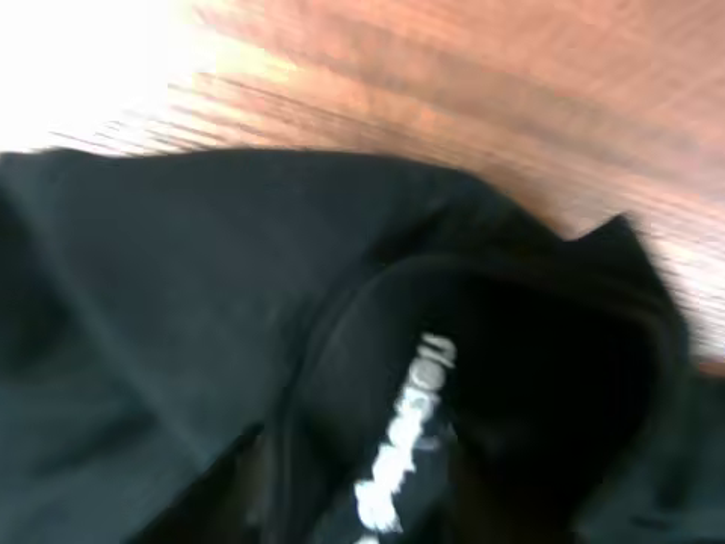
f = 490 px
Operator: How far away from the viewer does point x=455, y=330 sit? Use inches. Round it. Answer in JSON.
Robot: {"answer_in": 5}
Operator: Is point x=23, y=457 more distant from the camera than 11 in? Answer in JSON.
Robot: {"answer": false}
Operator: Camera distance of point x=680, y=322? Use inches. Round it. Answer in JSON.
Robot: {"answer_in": 6}
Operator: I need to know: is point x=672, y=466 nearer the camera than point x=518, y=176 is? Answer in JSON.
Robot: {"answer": false}
